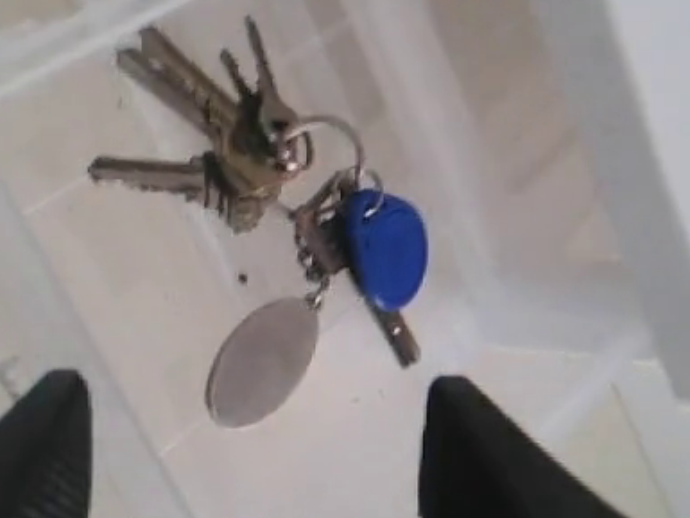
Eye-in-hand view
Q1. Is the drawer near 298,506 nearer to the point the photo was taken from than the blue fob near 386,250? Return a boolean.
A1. false

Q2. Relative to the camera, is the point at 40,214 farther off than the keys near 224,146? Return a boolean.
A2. true

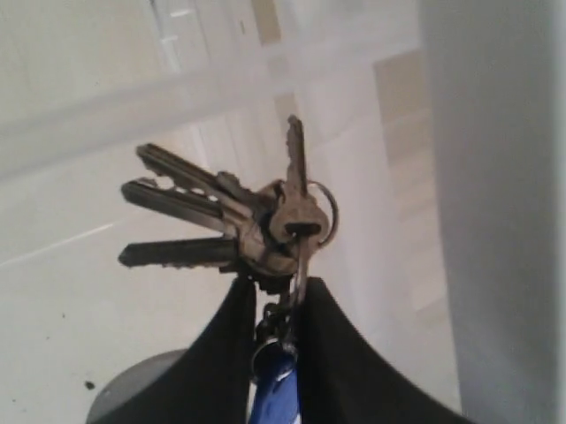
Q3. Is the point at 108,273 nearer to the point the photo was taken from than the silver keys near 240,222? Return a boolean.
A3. false

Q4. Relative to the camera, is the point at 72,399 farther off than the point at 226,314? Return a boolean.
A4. true

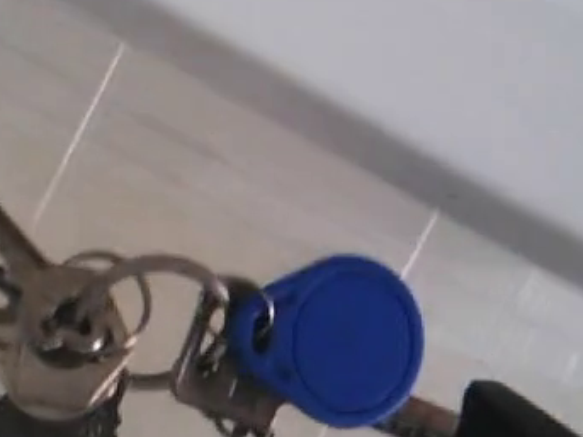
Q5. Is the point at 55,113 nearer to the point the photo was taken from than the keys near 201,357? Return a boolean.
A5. false

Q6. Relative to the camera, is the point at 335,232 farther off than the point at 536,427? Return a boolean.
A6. true

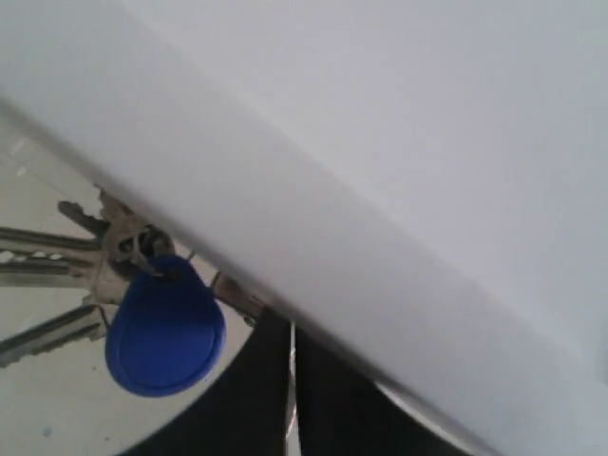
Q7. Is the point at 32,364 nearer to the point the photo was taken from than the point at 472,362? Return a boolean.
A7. false

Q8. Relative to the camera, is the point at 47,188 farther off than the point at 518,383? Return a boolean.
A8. true

